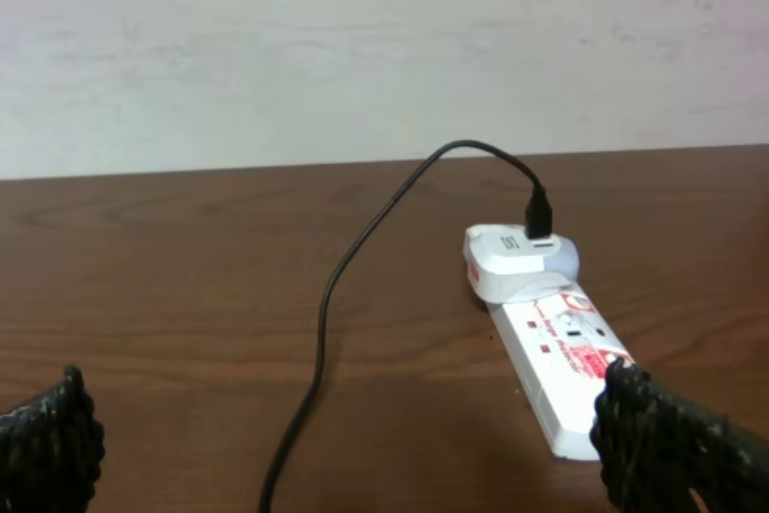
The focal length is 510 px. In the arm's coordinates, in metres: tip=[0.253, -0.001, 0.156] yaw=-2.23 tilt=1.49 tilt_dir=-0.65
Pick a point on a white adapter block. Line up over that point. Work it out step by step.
White adapter block: pixel (563, 345)
Spot straight below the gripper: below the picture
Gap right in the picture ~ 0.124 m
Gap up in the picture ~ 0.165 m
Picture right, in the arm's axes = (cos(yaw), sin(yaw)) = (cos(-2.23), sin(-2.23)) = (-0.612, -0.790)
Picture up, in the arm's axes = (-sin(yaw), cos(yaw)) = (0.790, -0.612)
Move = gap right * picture right + gap up * picture up = 0.124 * (-0.612, -0.790) + 0.165 * (0.790, -0.612) = (0.054, -0.199) m
Target = tip + move = (0.253, -0.001) + (0.054, -0.199) = (0.307, -0.200) m
Length of the move = sqrt(0.054**2 + (-0.199)**2) = 0.206 m
Lined up before the move (within 0.02 m)? 0.206 >= 0.02, so no
